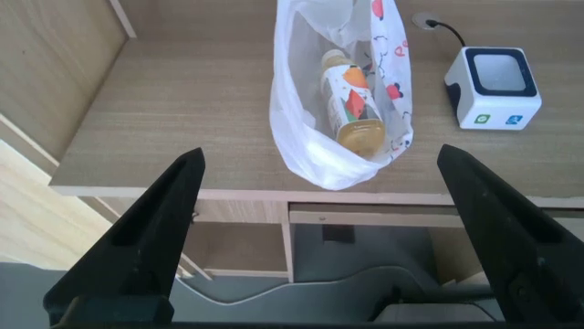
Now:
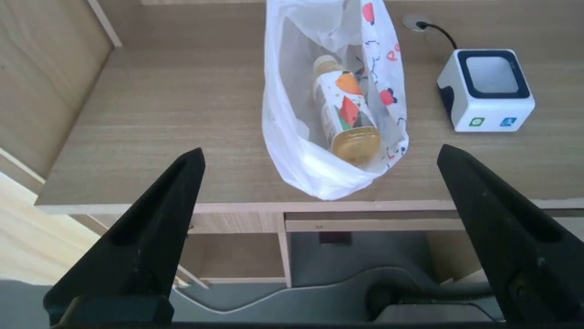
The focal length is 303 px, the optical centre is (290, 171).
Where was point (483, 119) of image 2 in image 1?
[488, 116]
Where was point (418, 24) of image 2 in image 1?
[428, 22]
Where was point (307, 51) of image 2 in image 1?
[316, 46]
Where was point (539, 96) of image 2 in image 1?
[546, 95]
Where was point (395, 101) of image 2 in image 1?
[401, 96]
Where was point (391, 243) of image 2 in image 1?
[395, 242]
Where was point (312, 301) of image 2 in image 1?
[313, 296]
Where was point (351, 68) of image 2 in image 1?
[359, 63]
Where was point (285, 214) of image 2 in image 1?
[289, 204]
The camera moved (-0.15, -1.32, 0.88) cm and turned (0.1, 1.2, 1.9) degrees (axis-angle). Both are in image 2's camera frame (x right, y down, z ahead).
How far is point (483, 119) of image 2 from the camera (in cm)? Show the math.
Same point in image 1: (488, 116)
Lens distortion: small
With the camera's turn undone = (488, 116) rotated by (-0.1, -1.2, -1.9) degrees = (477, 111)
Disparity in y = 111 − 119 = -8 px, too small to triangulate
Depth by eye ≈ 42.7 cm
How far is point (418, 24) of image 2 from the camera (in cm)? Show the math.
Same point in image 1: (428, 22)
Lens distortion: small
With the camera's turn undone = (428, 22) rotated by (-0.1, -1.2, -1.9) degrees = (415, 20)
Disparity in y = 20 − 24 = -4 px, too small to triangulate
Depth by eye ≈ 59.8 cm
